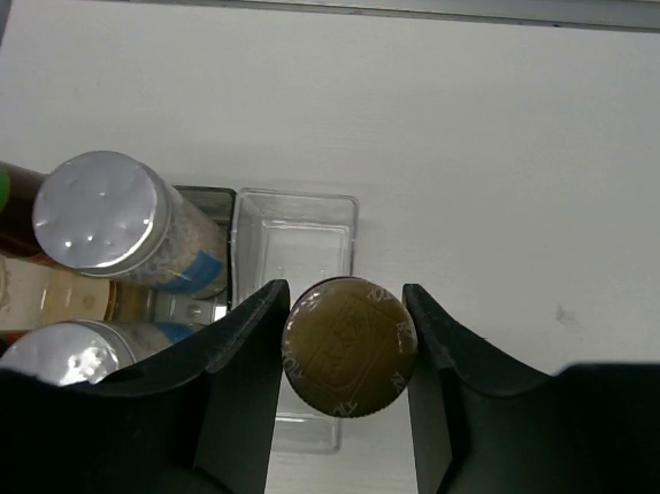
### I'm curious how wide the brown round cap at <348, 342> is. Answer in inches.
About 1.2 inches, judging by the image.

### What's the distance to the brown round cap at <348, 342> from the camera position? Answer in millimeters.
97 millimeters.

